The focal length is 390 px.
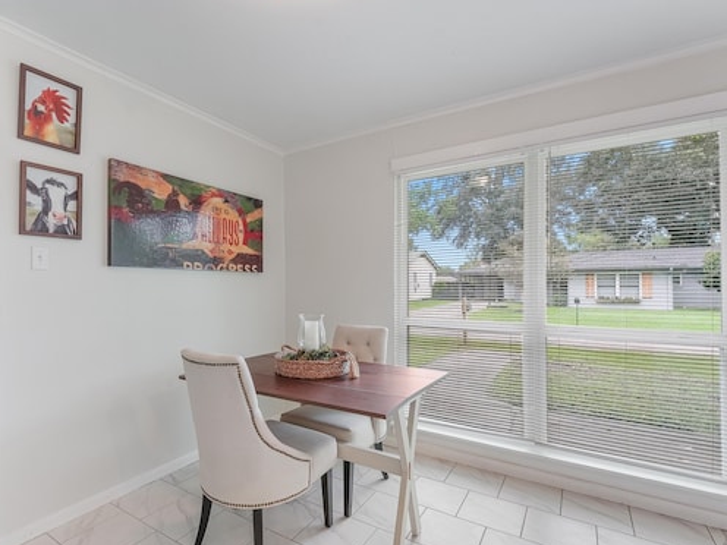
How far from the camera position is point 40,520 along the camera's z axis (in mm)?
1764

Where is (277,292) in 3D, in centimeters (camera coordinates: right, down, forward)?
(-78, 18, 344)

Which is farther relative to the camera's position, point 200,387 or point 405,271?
point 405,271

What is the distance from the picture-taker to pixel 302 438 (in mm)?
1831

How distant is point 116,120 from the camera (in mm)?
2180

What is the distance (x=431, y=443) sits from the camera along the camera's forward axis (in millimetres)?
2830

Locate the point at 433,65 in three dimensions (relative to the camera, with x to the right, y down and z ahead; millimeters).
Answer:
(378, -1167, 2273)

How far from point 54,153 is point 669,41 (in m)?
3.18

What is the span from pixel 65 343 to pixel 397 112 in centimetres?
252

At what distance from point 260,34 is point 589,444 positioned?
2.92 meters

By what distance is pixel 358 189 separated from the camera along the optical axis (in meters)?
3.17

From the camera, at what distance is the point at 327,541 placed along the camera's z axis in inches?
72.3

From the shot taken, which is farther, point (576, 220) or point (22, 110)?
point (576, 220)

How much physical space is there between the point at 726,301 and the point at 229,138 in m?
3.22

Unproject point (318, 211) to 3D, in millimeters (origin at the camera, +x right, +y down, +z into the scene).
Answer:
(-398, -519, 3340)

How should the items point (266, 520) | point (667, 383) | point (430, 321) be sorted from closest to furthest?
1. point (266, 520)
2. point (667, 383)
3. point (430, 321)

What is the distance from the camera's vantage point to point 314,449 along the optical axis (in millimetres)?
1758

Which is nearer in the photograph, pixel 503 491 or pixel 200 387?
pixel 200 387

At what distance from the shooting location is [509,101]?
8.74ft

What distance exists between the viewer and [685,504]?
7.17 ft

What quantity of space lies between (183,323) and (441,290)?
183cm

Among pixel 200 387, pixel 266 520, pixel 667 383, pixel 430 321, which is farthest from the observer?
pixel 430 321

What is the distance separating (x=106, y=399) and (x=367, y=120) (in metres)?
2.53
